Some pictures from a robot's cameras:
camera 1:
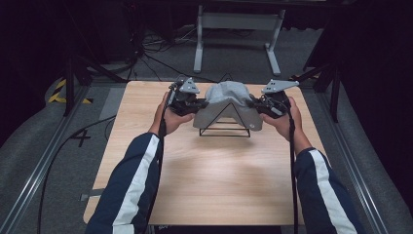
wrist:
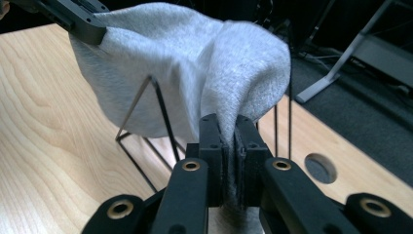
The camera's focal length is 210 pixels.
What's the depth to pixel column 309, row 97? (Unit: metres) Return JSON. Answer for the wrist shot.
{"value_m": 1.34}
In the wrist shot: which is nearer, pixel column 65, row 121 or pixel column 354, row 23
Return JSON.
{"value": "pixel column 65, row 121"}
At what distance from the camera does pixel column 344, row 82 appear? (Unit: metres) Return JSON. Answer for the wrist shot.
{"value_m": 1.54}
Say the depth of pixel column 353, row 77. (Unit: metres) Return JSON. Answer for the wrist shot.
{"value_m": 1.60}
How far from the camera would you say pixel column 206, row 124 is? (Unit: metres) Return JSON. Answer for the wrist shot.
{"value_m": 0.10}
